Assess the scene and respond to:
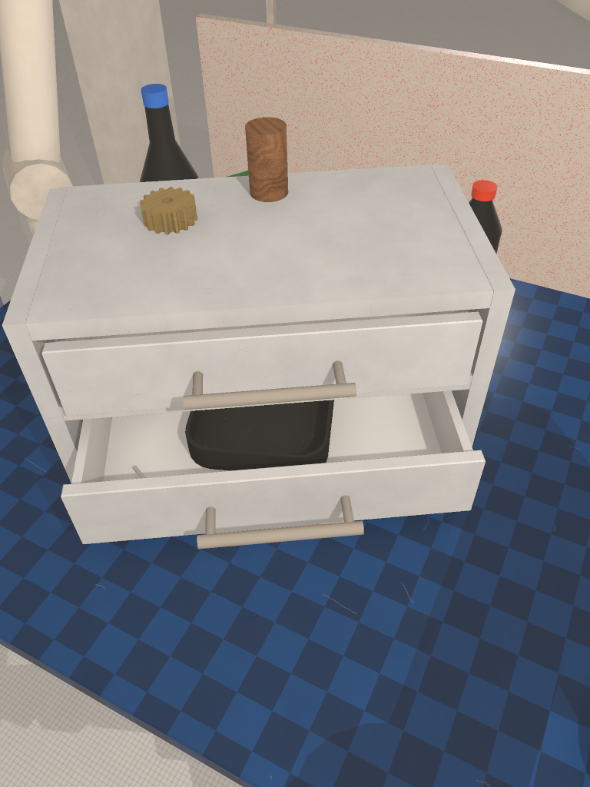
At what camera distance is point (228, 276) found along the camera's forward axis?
20.63 inches

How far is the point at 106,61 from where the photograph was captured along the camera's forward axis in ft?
6.358

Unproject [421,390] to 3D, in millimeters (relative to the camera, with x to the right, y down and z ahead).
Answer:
(112, -3, 577)

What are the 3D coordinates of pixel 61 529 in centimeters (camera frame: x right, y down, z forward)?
(-25.0, 14.6, 70.0)

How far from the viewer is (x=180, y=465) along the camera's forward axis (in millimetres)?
618

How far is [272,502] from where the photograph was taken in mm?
542

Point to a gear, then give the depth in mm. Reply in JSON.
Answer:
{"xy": [168, 210], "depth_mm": 559}

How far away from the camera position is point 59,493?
0.734 m

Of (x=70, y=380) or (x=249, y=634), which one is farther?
(x=249, y=634)

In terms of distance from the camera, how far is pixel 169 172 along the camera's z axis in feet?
2.674

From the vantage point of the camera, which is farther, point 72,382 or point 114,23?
point 114,23

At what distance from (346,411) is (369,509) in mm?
129

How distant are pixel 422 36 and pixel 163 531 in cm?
392.9

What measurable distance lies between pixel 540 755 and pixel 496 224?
1.955ft

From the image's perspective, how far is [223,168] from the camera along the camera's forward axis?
54.34 inches

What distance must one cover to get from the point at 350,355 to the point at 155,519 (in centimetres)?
21.2

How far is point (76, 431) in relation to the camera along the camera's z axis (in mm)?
597

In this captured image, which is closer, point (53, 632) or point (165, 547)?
point (53, 632)
